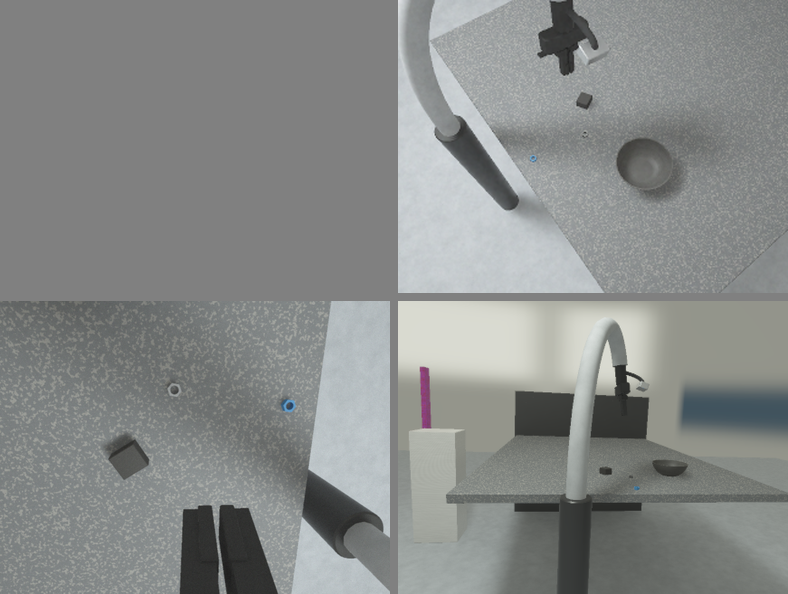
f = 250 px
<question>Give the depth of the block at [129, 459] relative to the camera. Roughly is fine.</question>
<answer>32 cm</answer>
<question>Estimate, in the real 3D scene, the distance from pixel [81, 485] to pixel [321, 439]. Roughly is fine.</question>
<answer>106 cm</answer>
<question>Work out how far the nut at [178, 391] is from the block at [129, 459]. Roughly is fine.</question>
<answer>11 cm</answer>
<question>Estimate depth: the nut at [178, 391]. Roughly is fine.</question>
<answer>32 cm</answer>
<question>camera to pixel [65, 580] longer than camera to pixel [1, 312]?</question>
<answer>yes</answer>
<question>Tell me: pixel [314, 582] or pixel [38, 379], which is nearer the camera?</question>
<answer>pixel [38, 379]</answer>
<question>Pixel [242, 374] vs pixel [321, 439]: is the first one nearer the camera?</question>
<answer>yes</answer>
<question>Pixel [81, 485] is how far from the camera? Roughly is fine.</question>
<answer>35 cm</answer>
